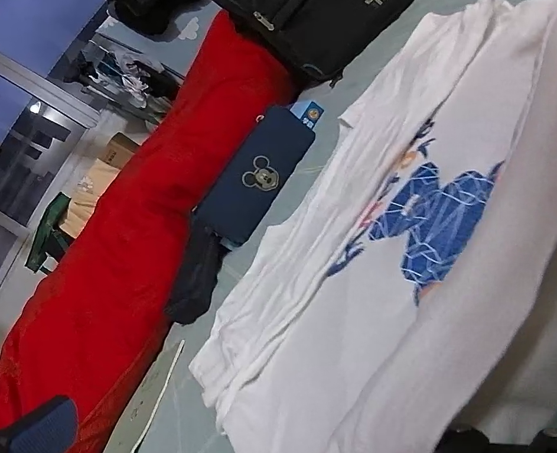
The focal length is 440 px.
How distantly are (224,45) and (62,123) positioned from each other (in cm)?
191.6

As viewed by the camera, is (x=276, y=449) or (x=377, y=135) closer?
(x=276, y=449)

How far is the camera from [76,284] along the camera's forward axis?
0.763 m

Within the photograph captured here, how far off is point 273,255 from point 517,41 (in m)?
0.307

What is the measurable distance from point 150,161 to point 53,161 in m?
1.924

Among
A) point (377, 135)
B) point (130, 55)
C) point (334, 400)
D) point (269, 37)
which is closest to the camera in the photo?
point (334, 400)

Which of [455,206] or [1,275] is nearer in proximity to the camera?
[455,206]

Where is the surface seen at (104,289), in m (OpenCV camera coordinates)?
(-0.298, 0.103, 0.710)

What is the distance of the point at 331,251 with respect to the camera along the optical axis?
331mm

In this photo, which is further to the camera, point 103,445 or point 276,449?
point 103,445

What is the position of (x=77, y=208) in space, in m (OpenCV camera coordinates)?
(-0.865, -0.099, 1.778)

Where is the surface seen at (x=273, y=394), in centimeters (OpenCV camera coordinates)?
(-0.2, 11.3, 28.3)

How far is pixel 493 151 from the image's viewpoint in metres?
0.243

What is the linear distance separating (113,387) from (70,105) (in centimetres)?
221.9

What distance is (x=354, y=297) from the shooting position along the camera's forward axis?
278 millimetres

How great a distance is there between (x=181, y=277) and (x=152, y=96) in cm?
160.2

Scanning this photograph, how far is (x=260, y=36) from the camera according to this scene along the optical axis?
80.9 centimetres

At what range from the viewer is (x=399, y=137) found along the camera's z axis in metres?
0.338

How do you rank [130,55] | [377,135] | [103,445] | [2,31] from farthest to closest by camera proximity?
[2,31] → [130,55] → [103,445] → [377,135]

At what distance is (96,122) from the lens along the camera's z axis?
7.775 ft

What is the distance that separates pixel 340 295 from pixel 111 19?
188.3 centimetres

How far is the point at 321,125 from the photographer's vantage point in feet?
2.026

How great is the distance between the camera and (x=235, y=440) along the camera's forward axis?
0.903ft
